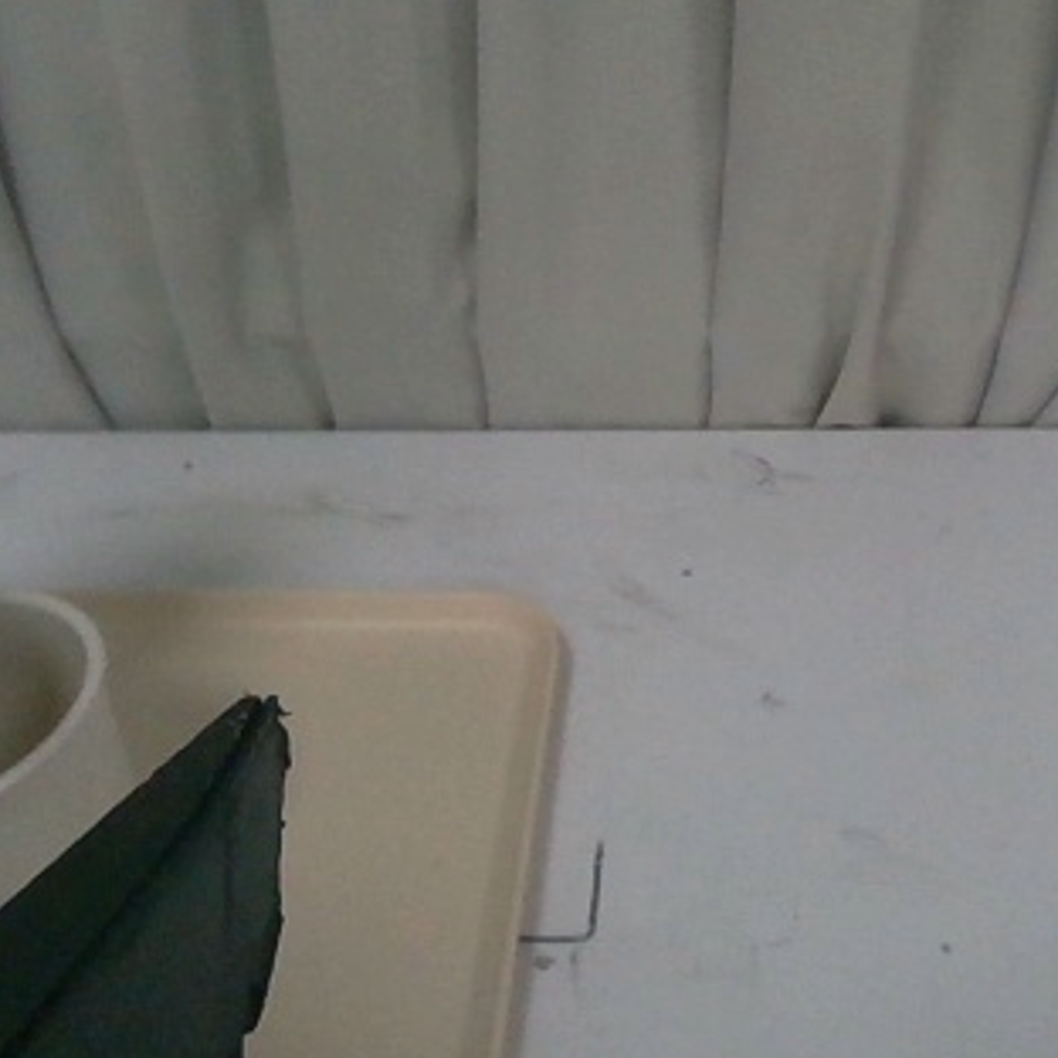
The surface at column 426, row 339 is 0.060 metres above the table.
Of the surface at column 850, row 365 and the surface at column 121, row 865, the surface at column 121, row 865 is higher.
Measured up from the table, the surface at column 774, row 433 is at 0.000 metres.
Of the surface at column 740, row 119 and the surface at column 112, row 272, the surface at column 740, row 119 is higher.
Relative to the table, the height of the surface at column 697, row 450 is 0.000 metres.
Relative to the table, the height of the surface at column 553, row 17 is 0.204 metres.
